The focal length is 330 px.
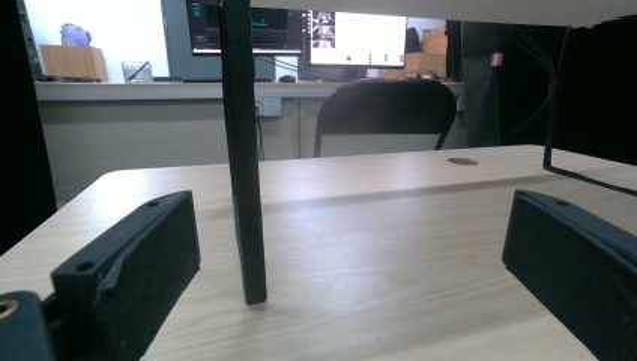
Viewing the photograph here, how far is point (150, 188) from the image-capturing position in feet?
1.36

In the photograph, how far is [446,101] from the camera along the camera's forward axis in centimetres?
98.0

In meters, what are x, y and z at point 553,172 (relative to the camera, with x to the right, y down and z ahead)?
(0.351, -0.012, 0.485)

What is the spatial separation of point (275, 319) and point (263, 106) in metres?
1.39

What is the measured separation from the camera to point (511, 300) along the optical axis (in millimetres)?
208

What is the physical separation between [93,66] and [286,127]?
10.589 feet

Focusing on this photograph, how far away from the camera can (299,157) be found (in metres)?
1.62

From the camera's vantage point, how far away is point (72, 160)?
134.4 cm

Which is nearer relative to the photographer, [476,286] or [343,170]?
[476,286]

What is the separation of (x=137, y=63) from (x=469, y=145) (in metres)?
1.57

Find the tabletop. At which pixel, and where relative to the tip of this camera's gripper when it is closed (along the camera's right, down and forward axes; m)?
(376, 248), offset (0.038, 0.049, 0.158)

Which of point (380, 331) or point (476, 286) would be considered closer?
point (380, 331)

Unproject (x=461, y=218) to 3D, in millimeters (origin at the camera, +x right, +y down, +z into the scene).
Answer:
(144, 39, 328)

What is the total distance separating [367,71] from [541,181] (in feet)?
5.18

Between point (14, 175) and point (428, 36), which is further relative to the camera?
point (428, 36)

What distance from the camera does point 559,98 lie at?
0.47 meters

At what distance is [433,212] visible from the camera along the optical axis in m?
0.34

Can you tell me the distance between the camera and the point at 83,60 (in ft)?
11.60
